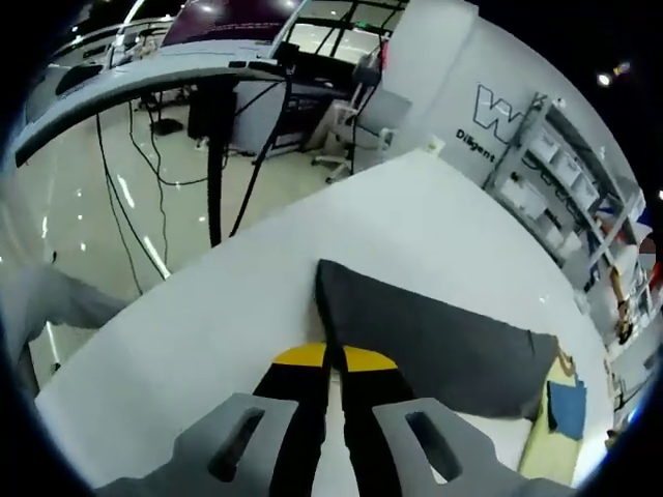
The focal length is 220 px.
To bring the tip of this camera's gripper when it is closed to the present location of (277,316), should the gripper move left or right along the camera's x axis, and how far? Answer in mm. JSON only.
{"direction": "left", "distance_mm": 38}

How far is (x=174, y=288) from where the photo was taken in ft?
0.410

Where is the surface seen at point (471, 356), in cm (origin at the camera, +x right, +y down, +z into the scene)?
(13.6, 10.9, 16.9)

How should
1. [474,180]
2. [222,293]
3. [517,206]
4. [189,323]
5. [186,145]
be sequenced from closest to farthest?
[189,323]
[222,293]
[517,206]
[186,145]
[474,180]

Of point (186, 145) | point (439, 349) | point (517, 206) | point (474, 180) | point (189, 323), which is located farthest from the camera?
point (474, 180)

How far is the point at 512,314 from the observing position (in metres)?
0.243

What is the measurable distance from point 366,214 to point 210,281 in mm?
196

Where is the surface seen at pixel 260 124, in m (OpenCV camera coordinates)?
(-0.668, -1.092, 1.652)

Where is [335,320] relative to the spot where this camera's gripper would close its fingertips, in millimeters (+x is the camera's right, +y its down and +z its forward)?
(2, 1, 25)

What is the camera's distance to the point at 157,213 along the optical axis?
1.077 meters

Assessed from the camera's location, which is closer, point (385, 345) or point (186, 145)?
point (385, 345)

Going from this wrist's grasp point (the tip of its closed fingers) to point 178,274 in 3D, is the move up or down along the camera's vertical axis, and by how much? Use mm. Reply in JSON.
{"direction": "up", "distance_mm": 30}

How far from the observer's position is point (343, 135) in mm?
1735

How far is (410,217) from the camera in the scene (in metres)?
0.313

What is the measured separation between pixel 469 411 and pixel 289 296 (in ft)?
0.619

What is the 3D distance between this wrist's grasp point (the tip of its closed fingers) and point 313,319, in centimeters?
3.1

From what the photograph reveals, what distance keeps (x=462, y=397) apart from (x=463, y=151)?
2.615 meters

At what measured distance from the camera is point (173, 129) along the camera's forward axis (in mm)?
1786

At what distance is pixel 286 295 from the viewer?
15.8 cm

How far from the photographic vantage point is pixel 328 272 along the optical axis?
0.182m

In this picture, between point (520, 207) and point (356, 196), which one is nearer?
point (356, 196)

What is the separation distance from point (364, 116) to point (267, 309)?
2.236m

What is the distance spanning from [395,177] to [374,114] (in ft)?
6.118

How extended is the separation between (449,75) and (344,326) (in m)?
2.738

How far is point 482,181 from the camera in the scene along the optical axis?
80.85 inches

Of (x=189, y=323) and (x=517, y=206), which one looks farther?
(x=517, y=206)

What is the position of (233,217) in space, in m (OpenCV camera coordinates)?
(-0.635, -0.186, 1.257)
